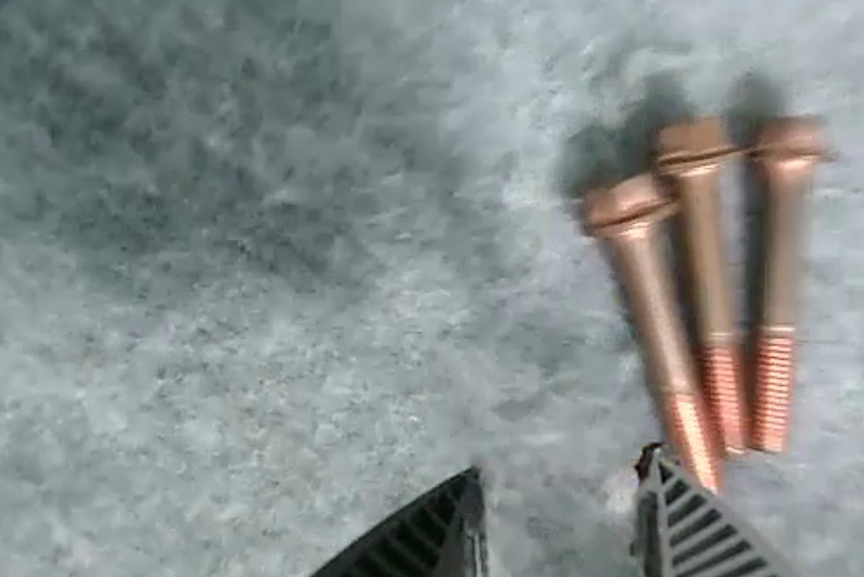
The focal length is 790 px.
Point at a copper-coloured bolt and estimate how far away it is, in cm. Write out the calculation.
Position in the image: (693, 149)
Opposite edges: (696, 121), (704, 392)
Apparent size = √((704 - 696)² + (392 - 121)²) = 271 px
Physical size ≈ 5.9 cm
Distance from the camera = focal length · physical size / apparent size = 790 · 5.9 / 271 = 17.2 cm
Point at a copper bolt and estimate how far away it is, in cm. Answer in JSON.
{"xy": [626, 214], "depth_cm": 15.9}
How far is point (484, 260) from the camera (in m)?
0.164
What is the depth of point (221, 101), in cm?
14.5
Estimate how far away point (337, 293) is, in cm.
15.4
